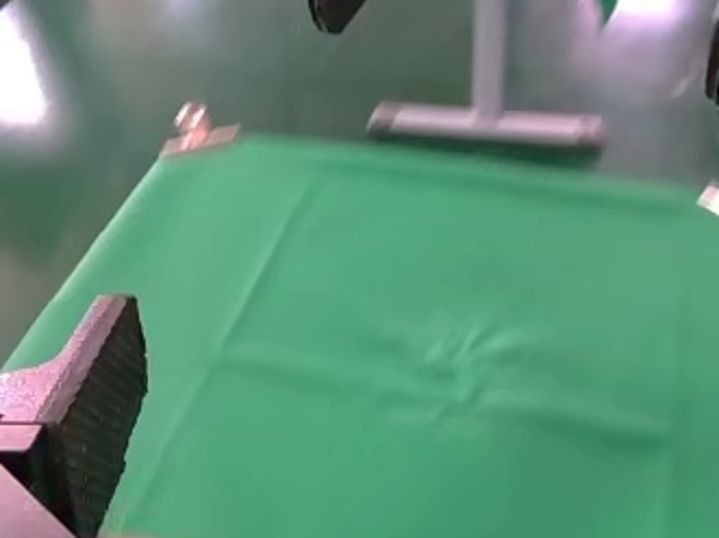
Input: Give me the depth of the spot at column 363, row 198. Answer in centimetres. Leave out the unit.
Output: 84.2
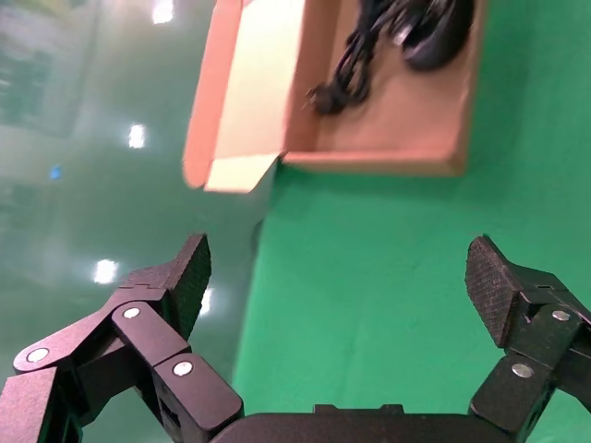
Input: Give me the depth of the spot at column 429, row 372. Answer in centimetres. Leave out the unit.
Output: 36.6
